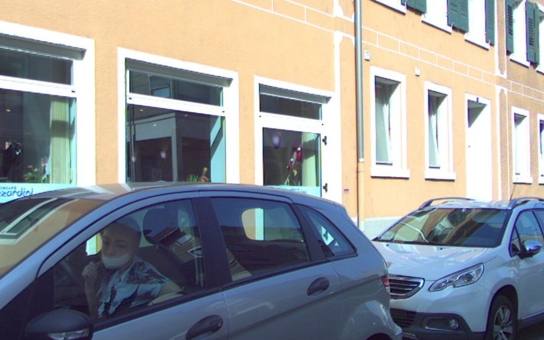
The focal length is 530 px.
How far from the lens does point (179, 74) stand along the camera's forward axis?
6980mm

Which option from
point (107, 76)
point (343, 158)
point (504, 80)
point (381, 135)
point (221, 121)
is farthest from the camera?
point (504, 80)

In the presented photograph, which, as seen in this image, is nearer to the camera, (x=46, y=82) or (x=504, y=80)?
(x=46, y=82)

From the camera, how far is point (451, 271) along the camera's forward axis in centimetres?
527

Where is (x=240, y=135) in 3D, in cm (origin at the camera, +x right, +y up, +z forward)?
(-47, 48, 768)

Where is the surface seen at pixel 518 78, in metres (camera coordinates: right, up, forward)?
(6.54, 2.36, 15.86)

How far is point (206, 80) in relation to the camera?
7.37 meters

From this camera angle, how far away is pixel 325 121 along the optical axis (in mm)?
9342

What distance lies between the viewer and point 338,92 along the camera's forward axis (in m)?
9.48

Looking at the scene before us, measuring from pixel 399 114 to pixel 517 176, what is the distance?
592 centimetres

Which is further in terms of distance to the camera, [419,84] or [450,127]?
[450,127]

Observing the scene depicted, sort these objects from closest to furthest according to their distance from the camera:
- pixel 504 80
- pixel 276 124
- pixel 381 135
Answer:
pixel 276 124
pixel 381 135
pixel 504 80

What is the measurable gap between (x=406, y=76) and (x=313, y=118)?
307cm

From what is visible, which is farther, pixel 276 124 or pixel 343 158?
pixel 343 158

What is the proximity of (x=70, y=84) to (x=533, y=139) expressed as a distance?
1443cm

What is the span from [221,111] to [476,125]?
9.12m

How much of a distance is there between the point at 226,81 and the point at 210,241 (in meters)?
4.14

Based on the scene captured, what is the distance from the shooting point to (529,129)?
1645cm

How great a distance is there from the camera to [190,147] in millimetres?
12255

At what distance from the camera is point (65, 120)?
6074 mm

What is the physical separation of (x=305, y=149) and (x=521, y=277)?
4342 millimetres

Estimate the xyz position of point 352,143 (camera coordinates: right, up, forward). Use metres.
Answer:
(1.36, 0.44, 9.69)

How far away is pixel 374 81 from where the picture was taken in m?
10.4
